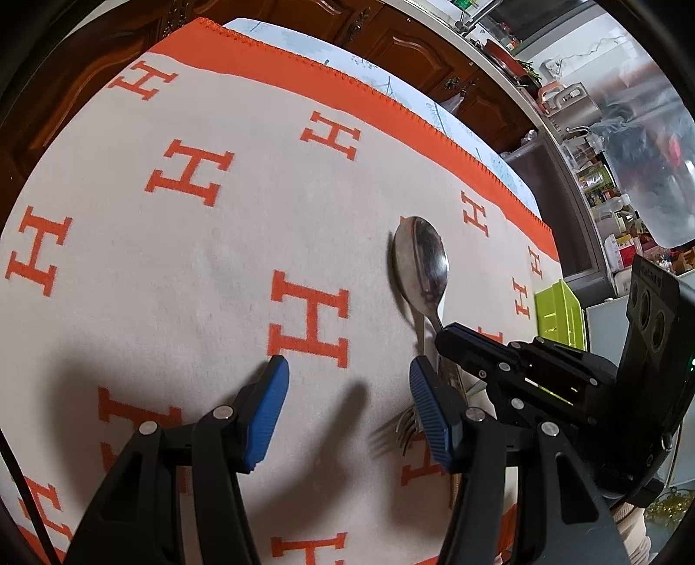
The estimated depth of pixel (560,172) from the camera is 61.3 cm.
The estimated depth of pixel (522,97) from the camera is 59.3 cm.
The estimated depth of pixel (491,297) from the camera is 23.4 cm.
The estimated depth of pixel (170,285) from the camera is 10.9 cm.
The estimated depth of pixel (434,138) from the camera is 27.0 cm.
